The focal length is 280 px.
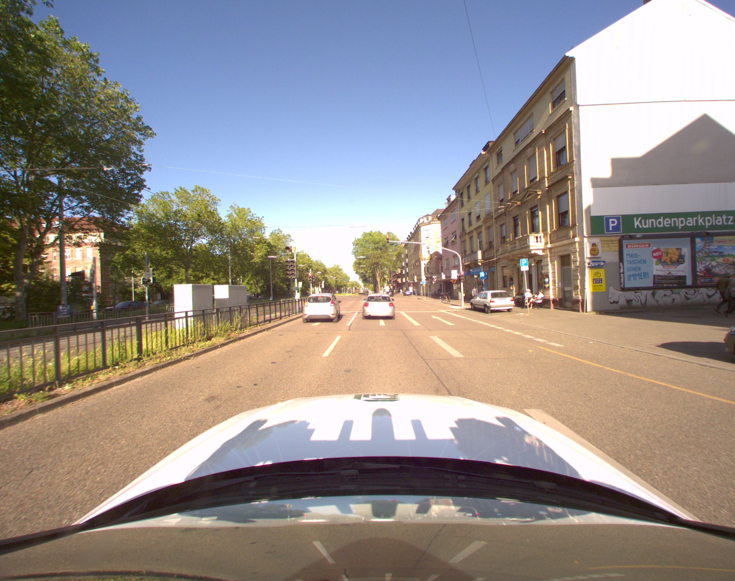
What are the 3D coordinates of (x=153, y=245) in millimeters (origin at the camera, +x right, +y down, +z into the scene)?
(-29264, -5700, 36770)

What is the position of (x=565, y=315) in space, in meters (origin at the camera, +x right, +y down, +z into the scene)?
(10.08, 1.37, 14.35)

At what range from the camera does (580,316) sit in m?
13.6

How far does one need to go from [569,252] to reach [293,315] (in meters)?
16.5

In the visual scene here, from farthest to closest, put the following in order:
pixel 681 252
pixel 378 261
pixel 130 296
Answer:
1. pixel 378 261
2. pixel 130 296
3. pixel 681 252

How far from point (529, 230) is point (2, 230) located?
37381 millimetres

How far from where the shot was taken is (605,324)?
10920mm

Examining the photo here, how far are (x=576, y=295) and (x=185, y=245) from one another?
47.0m

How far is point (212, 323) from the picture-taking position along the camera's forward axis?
8.21 m

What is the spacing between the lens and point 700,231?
14687 mm

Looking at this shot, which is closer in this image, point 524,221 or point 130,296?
point 524,221

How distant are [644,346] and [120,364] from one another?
1230 cm

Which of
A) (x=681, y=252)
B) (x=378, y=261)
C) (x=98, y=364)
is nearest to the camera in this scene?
(x=98, y=364)

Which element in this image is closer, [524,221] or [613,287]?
[613,287]

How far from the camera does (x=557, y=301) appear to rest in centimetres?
1726

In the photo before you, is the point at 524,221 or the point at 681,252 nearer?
the point at 681,252

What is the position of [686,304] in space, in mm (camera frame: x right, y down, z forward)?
(16943, 831, 14835)

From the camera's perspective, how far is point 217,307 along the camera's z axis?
9.70 m

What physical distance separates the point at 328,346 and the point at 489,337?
209 inches

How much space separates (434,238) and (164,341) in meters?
56.1

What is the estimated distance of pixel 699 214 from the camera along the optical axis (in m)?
14.8

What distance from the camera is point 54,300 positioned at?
20.7 meters

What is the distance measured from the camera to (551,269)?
17578 mm
